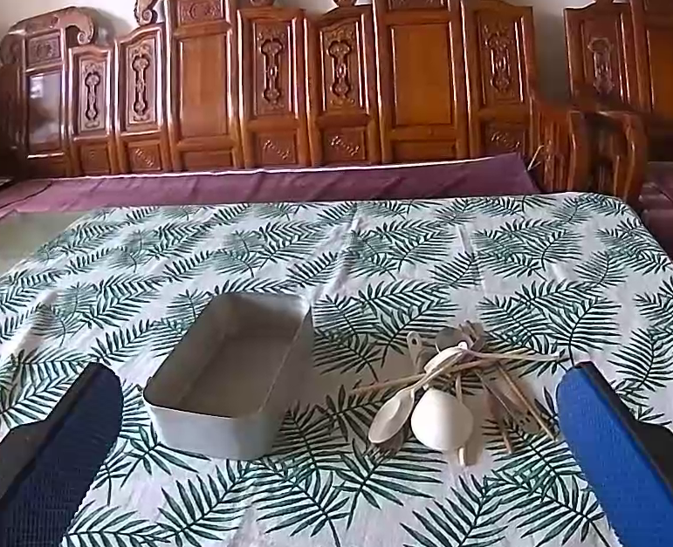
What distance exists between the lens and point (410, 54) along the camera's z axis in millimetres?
1499

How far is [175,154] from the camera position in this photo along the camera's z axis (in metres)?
1.728

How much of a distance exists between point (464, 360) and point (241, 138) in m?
1.309

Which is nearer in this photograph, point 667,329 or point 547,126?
point 667,329

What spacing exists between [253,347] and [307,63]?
1.202 meters

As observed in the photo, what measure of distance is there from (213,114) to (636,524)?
1745 millimetres

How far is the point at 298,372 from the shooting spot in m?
0.548

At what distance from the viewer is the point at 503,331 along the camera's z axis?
0.600 meters

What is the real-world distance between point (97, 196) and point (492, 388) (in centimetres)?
142.7

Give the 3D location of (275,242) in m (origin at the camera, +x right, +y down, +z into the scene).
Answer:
(-0.100, -0.049, 0.876)

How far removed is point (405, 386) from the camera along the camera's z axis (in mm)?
534

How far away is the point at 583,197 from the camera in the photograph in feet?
3.013

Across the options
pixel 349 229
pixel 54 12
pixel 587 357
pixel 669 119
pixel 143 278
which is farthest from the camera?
pixel 54 12

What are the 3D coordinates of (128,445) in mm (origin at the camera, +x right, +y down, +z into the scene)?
(-202, 172, 482)

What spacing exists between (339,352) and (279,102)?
1204 mm

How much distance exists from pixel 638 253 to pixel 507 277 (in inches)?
8.93

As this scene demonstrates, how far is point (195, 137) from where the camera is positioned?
169.8 cm

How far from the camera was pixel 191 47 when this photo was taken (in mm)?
1624

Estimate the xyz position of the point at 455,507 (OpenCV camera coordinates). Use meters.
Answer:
(0.093, 0.188, 0.395)

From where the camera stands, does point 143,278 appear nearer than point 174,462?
No

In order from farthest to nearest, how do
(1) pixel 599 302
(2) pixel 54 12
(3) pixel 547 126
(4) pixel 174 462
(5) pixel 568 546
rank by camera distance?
(2) pixel 54 12
(3) pixel 547 126
(1) pixel 599 302
(4) pixel 174 462
(5) pixel 568 546

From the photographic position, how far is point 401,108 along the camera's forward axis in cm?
154.8

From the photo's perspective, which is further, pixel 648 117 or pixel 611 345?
pixel 648 117
